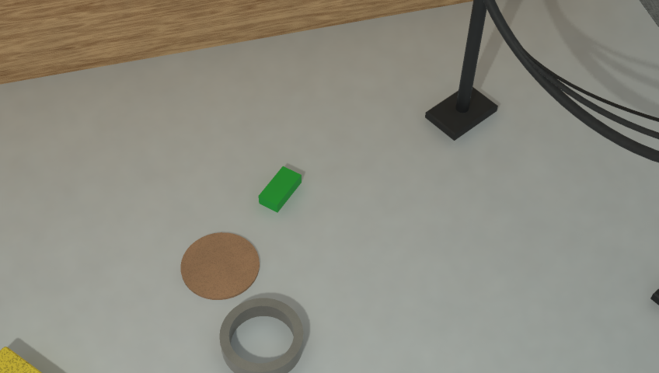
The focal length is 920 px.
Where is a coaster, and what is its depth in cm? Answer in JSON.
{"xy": [220, 266], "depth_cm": 115.6}
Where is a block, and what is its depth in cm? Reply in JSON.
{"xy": [280, 189], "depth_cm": 121.6}
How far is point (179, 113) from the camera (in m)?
1.32
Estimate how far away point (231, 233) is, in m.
1.19
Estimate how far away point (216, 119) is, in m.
1.32
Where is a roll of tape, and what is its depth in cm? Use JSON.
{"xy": [256, 311], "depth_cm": 110.6}
